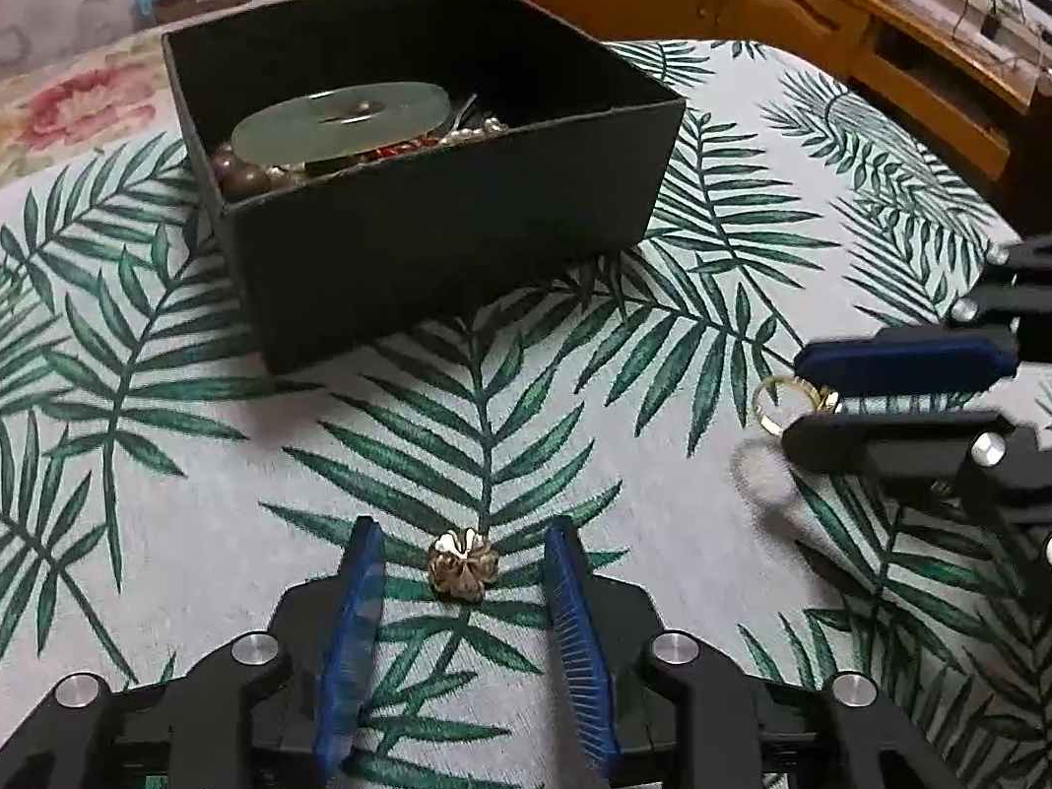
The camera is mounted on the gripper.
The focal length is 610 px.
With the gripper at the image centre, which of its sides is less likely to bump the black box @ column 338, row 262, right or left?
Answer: right
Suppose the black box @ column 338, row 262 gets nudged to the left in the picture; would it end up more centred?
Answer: no
